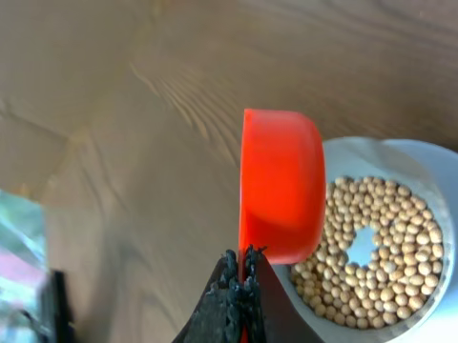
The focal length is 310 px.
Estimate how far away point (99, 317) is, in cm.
45.5
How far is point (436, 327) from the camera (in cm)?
16.5
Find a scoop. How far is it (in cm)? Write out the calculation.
Location: (281, 151)
Opposite edges: (280, 263), (284, 112)
Span in pixels = √((284 - 280)² + (263 - 112)²) = 151 px
True span ≈ 5.6 cm
Depth = focal length × true span / span in pixels = 310 × 5.6 / 151 = 11.5 cm
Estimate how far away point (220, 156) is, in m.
0.402
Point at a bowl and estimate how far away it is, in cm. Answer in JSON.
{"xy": [358, 156], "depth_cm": 19.1}
